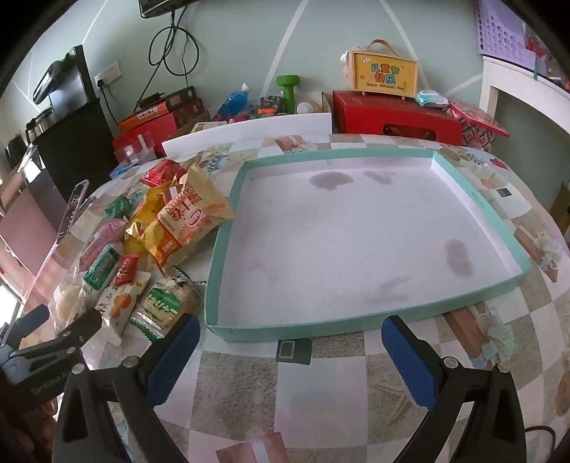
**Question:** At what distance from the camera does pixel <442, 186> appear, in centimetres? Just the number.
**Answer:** 24.4

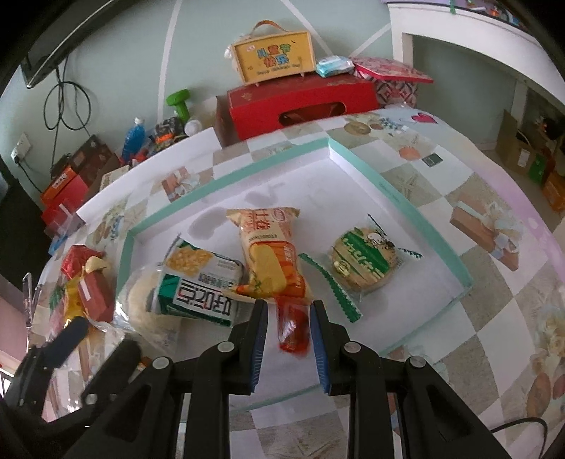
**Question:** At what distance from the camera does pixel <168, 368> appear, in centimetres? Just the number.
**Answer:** 6.2

